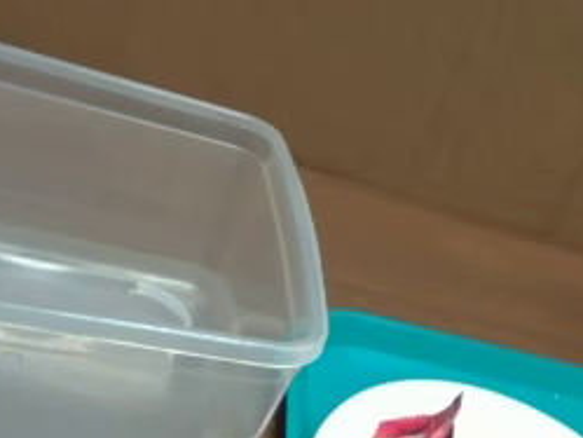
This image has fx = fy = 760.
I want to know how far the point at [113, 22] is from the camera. 575 millimetres
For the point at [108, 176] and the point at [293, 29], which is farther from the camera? the point at [293, 29]
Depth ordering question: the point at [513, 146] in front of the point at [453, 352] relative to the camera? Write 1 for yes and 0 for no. 0
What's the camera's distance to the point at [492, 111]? 604 millimetres
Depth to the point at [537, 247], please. 639 millimetres
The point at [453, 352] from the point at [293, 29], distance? 274 millimetres
